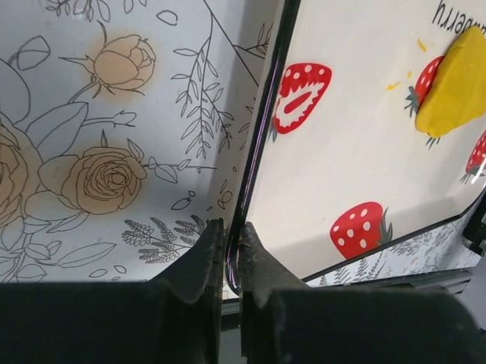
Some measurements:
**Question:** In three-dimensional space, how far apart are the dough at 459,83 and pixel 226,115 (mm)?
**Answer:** 190

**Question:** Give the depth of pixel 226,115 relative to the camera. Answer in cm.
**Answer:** 13.1

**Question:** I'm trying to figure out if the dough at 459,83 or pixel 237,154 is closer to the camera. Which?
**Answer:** pixel 237,154

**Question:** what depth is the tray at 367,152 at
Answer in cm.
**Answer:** 20.4

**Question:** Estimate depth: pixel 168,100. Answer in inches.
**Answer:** 4.4

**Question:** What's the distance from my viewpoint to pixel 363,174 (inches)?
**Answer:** 8.4

